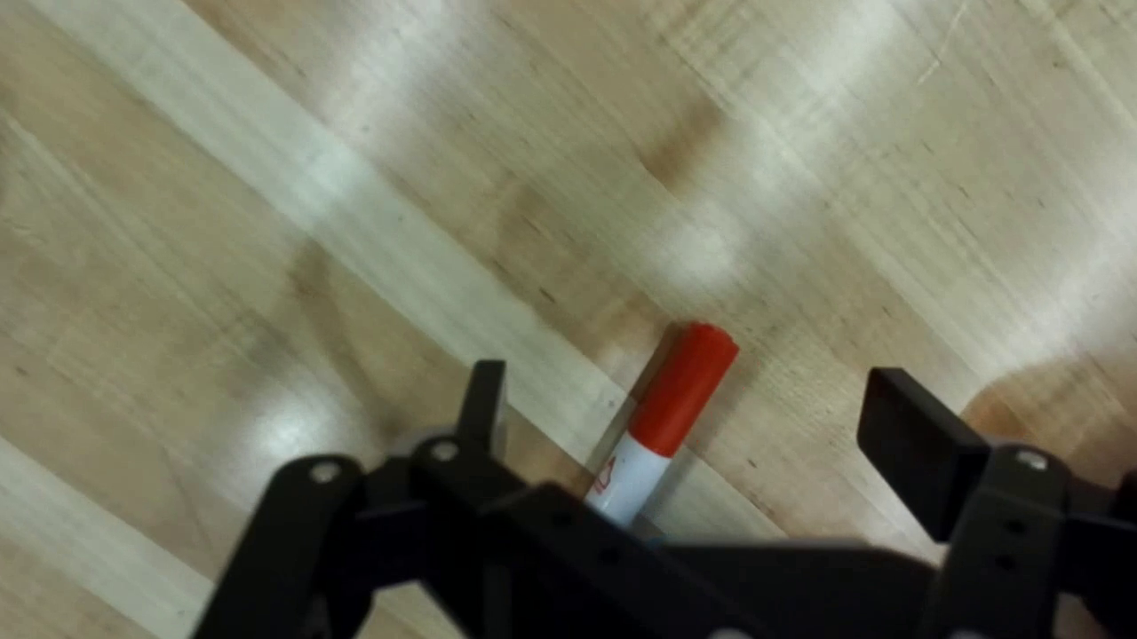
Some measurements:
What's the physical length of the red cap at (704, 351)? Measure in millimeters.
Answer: 42 mm
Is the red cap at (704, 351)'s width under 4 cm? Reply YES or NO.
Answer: YES
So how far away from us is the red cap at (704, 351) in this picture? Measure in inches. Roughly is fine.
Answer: 8 in
